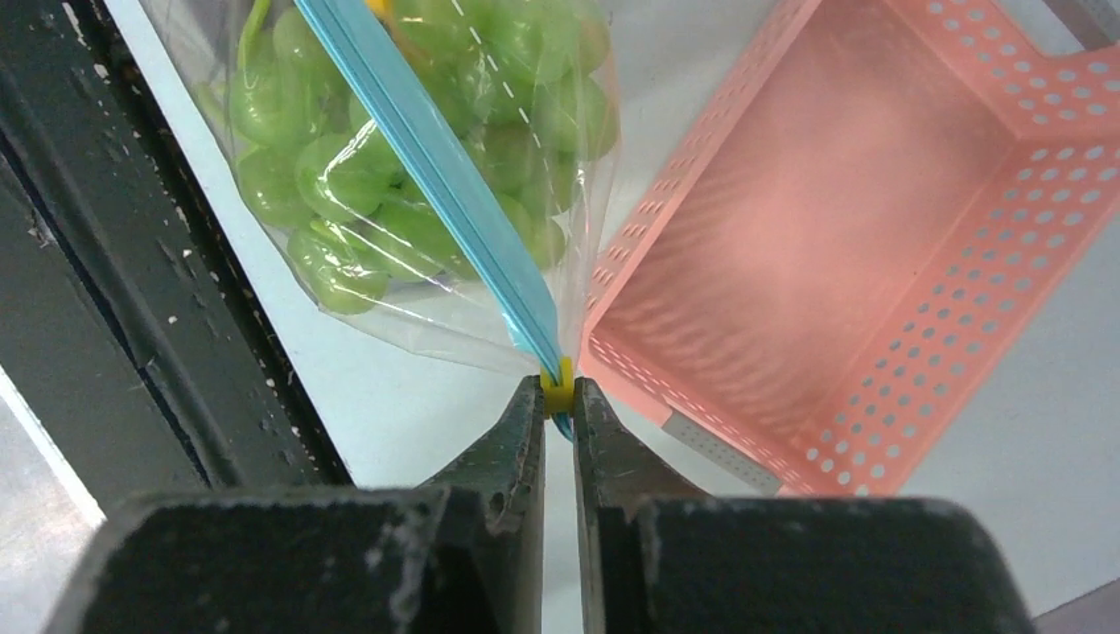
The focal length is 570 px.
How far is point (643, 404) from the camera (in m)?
0.283
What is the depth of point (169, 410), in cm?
32.2
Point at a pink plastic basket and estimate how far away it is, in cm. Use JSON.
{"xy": [869, 217], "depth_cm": 37.0}
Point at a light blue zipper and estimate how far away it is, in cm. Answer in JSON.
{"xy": [386, 73], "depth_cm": 9.5}
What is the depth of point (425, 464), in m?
0.359
